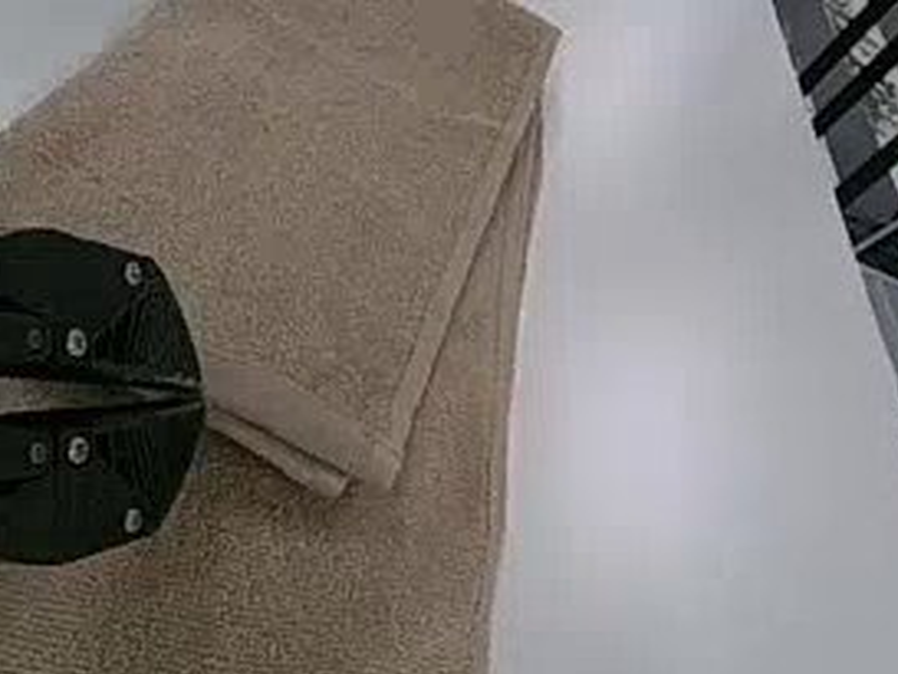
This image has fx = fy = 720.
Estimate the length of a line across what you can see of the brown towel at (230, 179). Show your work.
True span ≈ 16.6 cm
Opposite edges: (39, 109), (465, 266)
Span in the image = √((465 - 39)² + (266 - 109)²) = 454 px
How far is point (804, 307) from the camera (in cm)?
41.5
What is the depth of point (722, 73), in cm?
53.5
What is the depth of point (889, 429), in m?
0.39
